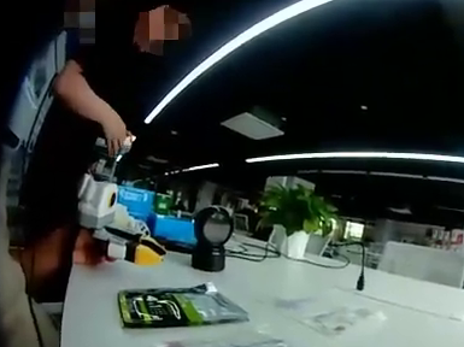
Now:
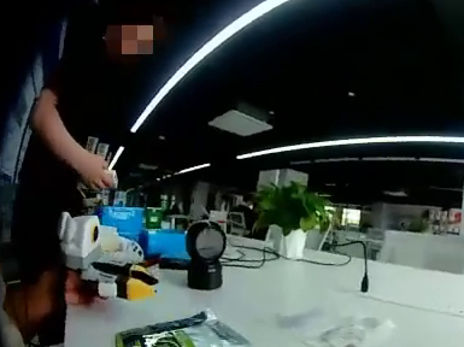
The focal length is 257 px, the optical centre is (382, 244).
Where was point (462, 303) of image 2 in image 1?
[454, 308]
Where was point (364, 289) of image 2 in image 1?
[360, 287]
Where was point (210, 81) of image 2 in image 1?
[226, 82]
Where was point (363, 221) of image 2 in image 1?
[365, 235]
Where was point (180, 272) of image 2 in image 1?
[184, 255]
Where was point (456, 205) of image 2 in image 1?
[459, 226]
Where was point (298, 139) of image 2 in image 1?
[307, 147]
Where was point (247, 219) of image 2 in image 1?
[251, 222]
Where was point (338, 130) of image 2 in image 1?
[347, 143]
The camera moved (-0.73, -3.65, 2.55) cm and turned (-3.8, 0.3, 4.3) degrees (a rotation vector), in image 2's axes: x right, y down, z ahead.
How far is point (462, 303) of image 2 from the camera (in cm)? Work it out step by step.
Match in image 1: (454, 308)
Lens distortion: small
With the camera's turn undone = (454, 308) rotated by (3.8, -0.3, -4.3) degrees = (455, 285)
Shift in y = 285 - 303 = -18 px
Pixels from centre = 285 - 244 = 41 px
Depth = (focal length * move down - pixels from centre * move ahead) / shift = (257 * (-3.65) - 41 * 2.55) / (-18) = (-938.05 - 104.55) / (-18) = -1042.6 / (-18) = 57.9 cm
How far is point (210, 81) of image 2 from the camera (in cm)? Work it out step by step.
Match in image 1: (226, 82)
Lens distortion: too large to triangulate
Estimated depth ~ 237.4 cm
